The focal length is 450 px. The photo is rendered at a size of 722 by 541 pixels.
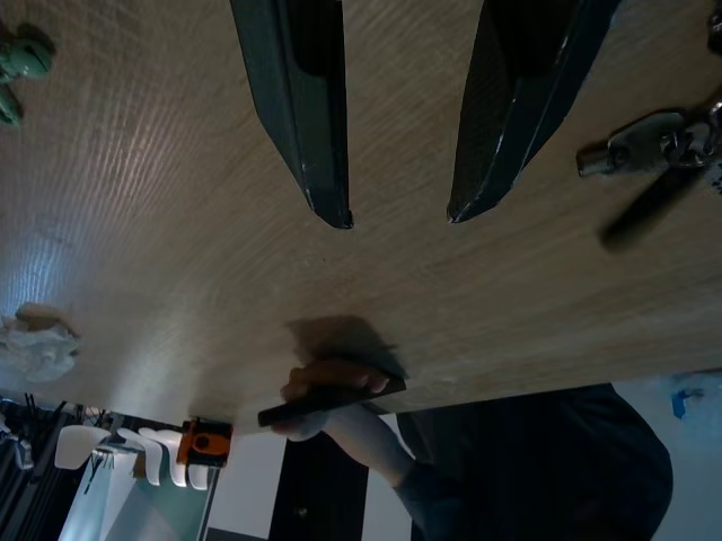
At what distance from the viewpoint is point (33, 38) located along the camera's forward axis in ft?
0.518

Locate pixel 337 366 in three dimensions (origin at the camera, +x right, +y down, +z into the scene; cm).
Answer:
(-2.1, 8.4, 39.9)

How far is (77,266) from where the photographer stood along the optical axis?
1.026 ft

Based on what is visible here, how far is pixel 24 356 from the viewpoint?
48.4 centimetres

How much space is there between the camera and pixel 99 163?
0.211m

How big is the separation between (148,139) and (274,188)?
5.8cm

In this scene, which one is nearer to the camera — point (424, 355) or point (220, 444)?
point (424, 355)

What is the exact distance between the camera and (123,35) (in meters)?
0.153

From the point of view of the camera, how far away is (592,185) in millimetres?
191

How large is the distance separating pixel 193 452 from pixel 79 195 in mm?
676

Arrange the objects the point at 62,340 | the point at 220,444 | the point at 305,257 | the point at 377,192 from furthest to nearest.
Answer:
the point at 220,444
the point at 62,340
the point at 305,257
the point at 377,192

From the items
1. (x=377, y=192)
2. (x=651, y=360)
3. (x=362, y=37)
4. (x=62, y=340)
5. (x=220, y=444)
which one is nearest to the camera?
(x=362, y=37)

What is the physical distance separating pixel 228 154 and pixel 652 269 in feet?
0.746

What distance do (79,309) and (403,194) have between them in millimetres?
330

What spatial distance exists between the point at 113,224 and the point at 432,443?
741 millimetres

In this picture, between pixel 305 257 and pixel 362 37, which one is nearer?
pixel 362 37

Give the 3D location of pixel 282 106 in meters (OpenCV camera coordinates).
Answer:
(-0.012, -0.025, 0.069)

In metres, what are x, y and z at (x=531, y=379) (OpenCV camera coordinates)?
(0.164, 0.103, 0.429)

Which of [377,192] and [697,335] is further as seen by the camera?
[697,335]

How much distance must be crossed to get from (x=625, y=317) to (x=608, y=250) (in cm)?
8.7

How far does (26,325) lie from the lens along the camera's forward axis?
1.452ft

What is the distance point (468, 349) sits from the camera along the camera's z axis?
1.252ft

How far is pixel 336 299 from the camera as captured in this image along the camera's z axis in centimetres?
31.9
